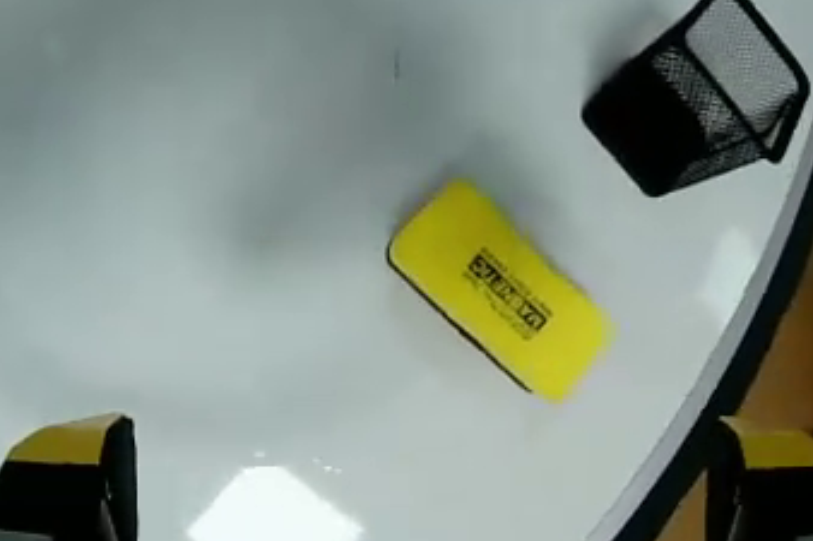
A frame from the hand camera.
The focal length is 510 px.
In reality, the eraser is five centimetres wide.
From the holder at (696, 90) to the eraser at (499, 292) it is thirteen centimetres.
